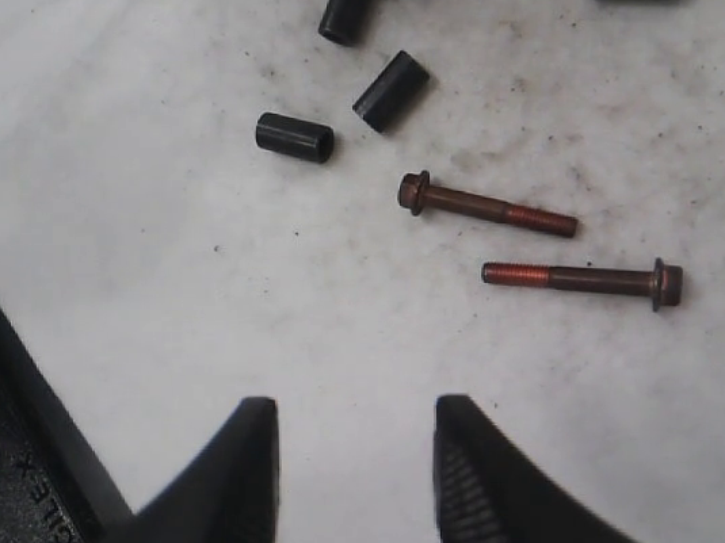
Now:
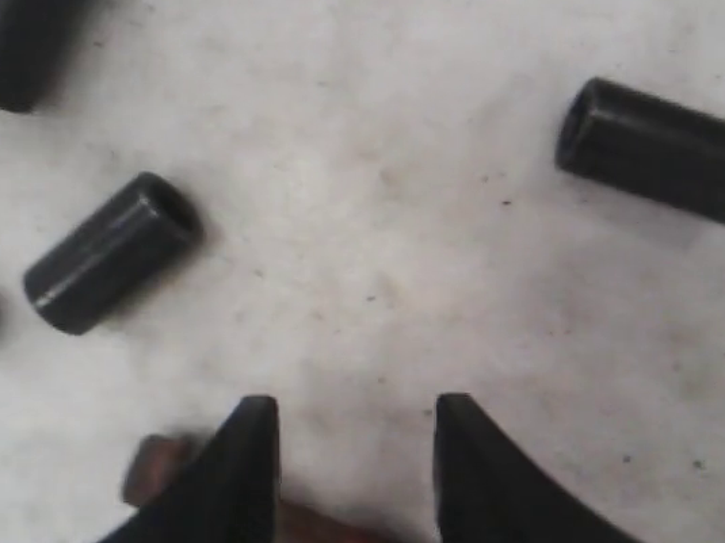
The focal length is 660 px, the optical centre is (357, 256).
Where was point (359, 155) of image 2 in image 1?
[499, 24]
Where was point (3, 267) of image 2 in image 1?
[337, 121]
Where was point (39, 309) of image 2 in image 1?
[362, 117]
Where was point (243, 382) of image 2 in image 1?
[452, 149]
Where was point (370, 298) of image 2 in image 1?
[512, 90]
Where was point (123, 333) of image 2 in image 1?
[394, 140]
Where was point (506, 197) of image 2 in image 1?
[573, 21]
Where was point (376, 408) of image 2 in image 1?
[523, 145]
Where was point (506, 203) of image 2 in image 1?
[573, 25]
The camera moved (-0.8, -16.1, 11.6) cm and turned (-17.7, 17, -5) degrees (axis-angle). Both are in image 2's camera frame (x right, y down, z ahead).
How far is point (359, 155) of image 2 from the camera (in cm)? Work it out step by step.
In image 1: (499, 24)
Lens distortion: small
Without the rotation = (499, 24) rotated by (17.7, -17, 5) degrees = (339, -225)
Shift in y = -225 − 155 = -380 px
Pixels from centre = -225 − 256 = -481 px
Depth = (focal length × move down − pixels from centre × move ahead) / shift = (660 × (-16.1) − (-481) × 11.6) / (-380) = (-10626 − (-5579.6)) / (-380) = -5046.4 / (-380) = 13.3 cm
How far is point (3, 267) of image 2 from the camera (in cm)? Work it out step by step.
In image 1: (337, 121)
Lens distortion: small
Without the rotation = (337, 121) rotated by (17.7, -17, 5) degrees = (140, -142)
Shift in y = -142 − 267 = -409 px
Pixels from centre = -142 − 256 = -398 px
Depth = (focal length × move down − pixels from centre × move ahead) / shift = (660 × (-16.1) − (-398) × 11.6) / (-409) = (-10626 − (-4616.8)) / (-409) = -6009.2 / (-409) = 14.7 cm
